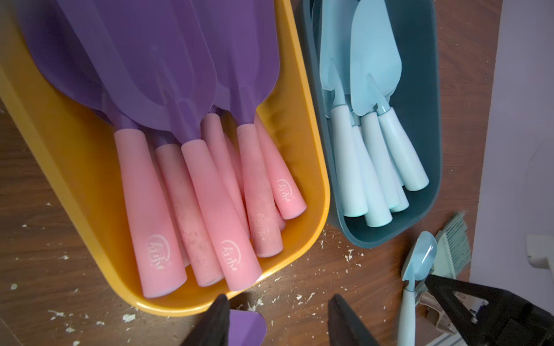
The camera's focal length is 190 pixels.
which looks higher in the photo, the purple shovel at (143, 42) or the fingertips The purple shovel at (143, 42)
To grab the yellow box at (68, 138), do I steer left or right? Left
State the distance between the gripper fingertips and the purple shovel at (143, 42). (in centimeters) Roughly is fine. 16 centimeters
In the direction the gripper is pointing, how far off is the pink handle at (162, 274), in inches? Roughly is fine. 1 inch
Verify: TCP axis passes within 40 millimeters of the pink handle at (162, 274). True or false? False
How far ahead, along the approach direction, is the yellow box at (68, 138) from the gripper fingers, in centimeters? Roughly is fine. 5 centimeters
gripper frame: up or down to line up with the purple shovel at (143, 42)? Up
